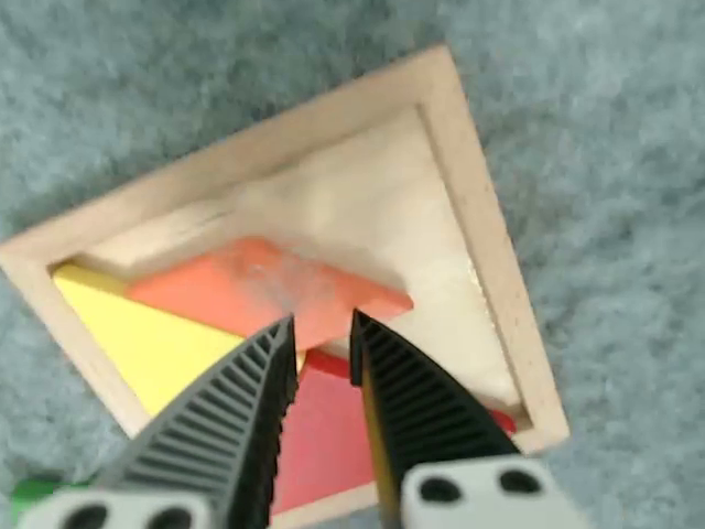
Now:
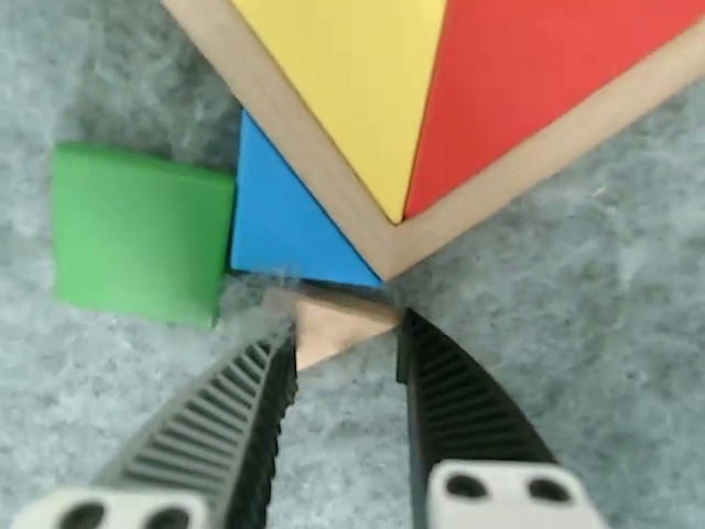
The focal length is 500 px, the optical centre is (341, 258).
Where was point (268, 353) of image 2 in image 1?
on the gripper
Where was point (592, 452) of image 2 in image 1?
out of view
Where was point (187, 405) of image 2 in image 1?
on the gripper
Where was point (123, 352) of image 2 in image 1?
out of view
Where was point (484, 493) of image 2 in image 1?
on the gripper
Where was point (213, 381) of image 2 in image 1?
on the gripper
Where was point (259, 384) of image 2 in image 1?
on the gripper
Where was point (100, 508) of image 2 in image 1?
on the gripper
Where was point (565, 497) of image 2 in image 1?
on the gripper
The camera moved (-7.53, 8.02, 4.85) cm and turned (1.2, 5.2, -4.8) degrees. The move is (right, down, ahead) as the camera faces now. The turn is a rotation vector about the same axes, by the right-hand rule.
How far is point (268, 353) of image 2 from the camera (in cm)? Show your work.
Same point in image 1: it moves with the camera, so can't triangulate
Estimated depth ≈ 10.8 cm
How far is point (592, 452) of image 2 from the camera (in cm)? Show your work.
Same point in image 1: out of view, so can't triangulate
Estimated depth ≈ 13.6 cm
